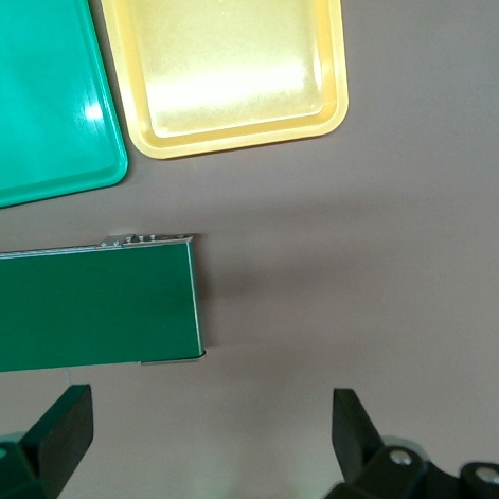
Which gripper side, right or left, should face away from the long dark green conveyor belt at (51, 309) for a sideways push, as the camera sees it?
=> Right.
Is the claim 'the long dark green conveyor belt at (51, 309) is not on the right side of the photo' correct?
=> Yes.
